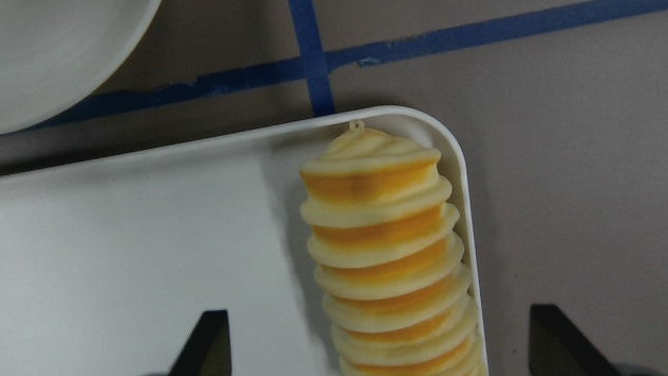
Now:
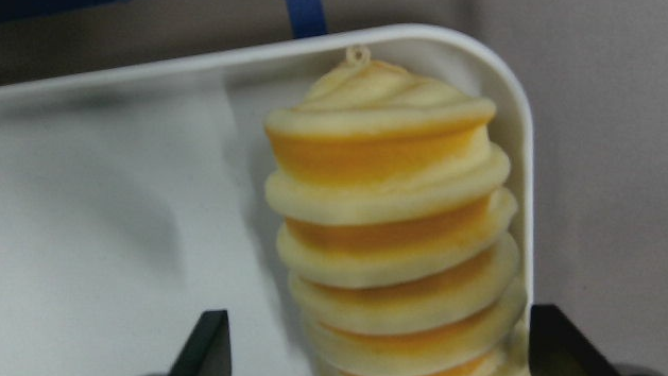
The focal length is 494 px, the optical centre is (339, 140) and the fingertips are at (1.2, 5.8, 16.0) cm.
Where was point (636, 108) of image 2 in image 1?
[532, 151]
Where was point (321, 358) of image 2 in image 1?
[338, 327]
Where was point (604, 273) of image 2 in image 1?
[528, 265]
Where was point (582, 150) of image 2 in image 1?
[501, 179]
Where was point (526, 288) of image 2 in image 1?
[472, 273]
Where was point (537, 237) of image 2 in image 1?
[479, 240]
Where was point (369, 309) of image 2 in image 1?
[369, 282]
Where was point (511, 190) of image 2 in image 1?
[455, 205]
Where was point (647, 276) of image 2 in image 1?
[557, 266]
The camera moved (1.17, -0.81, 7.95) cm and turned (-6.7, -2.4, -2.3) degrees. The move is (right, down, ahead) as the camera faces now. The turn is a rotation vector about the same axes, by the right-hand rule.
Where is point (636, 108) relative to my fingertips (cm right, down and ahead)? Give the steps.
Match in image 1: (532, 151)
Lens distortion: small
With the camera's turn undone = (532, 151) rotated by (6.7, 2.4, 2.3) degrees = (558, 101)
Parallax in x = 558 − 636 = -78 px
Pixels from centre = 558 − 339 = 219 px
Depth = (focal length × move right − pixels from centre × move ahead) / parallax = (494 × 1.17 − 219 × 7.95) / (-78) = (577.98 − 1741.05) / (-78) = -1163.07 / (-78) = 14.9 cm
Right of the camera = (x − centre x) × depth / focal length = (636 − 339) × 14.9 / 494 = 9.0 cm
Down from the camera = (y − centre y) × depth / focal length = (108 − 140) × 14.9 / 494 = -1.0 cm
Offset = (right, down, depth) − fingertips = (9.0, -1.0, 14.9) − (1.2, 5.8, 16.0) = (7.8, -6.8, -1.1) cm
Between the fingers? no
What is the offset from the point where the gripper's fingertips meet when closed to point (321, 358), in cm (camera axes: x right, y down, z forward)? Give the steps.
Match in image 1: (338, 327)
Lens distortion: small
With the camera's turn undone = (338, 327) rotated by (6.7, 2.4, 2.3) degrees = (352, 264)
Parallax in y = 264 − 358 = -94 px
Pixels from centre = 264 − 140 = 124 px
Depth = (focal length × move down − pixels from centre × move ahead) / parallax = (494 × (-0.81) − 124 × 7.95) / (-94) = (-400.14 − 985.8) / (-94) = -1385.94 / (-94) = 14.7 cm
Right of the camera = (x − centre x) × depth / focal length = (321 − 339) × 14.7 / 494 = -0.5 cm
Down from the camera = (y − centre y) × depth / focal length = (358 − 140) × 14.7 / 494 = 6.5 cm
Offset = (right, down, depth) − fingertips = (-0.5, 6.5, 14.7) − (1.2, 5.8, 16.0) = (-1.7, 0.7, -1.3) cm
Between the fingers? yes
